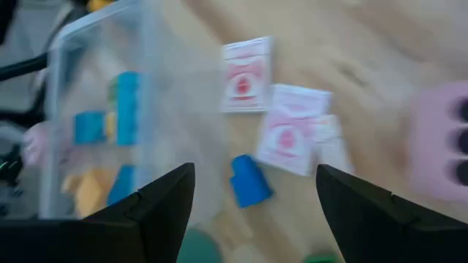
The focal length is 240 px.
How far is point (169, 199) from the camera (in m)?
0.075
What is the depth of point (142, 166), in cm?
40.6
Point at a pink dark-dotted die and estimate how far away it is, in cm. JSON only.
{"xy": [442, 142], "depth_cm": 15.1}
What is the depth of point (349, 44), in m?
0.255
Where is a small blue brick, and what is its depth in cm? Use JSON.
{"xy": [249, 179], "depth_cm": 27.7}
